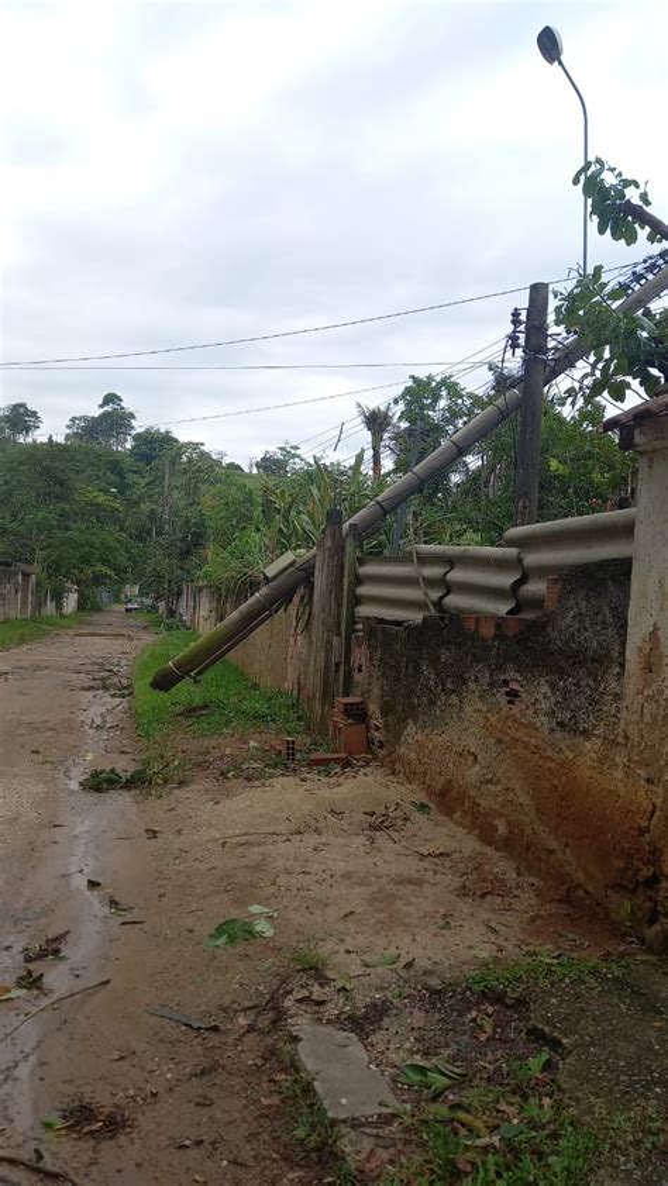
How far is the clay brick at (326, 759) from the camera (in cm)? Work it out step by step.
Edges: (307, 761), (349, 760)
Actual size ≈ 34.4 cm
Size in pixels = √((349 - 307)² + (761 - 760)²) = 42 px
Focal length ≈ 870 px
Depth = focal length × actual size / size in pixels = 870 × 34.4 / 42 = 712.6 cm
